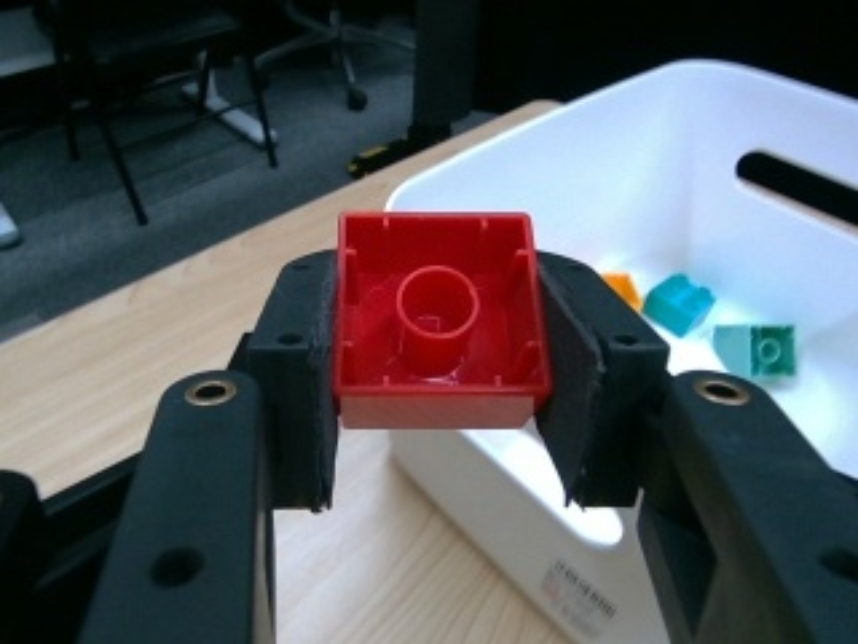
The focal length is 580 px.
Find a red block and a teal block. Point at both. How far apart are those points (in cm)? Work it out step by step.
Red block: at (441, 366), depth ≈ 10.4 cm
Teal block: at (754, 347), depth ≈ 34.1 cm
Difference in the image plane ≈ 20.3 cm
Depth difference = 34.1 - 10.4 = 23.7 cm
Distance = √(difference in the image plane² + depth difference²) = √(20.3² + 23.7²) = 31.2 cm
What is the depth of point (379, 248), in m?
0.12
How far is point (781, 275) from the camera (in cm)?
34.6
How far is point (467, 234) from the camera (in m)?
0.11
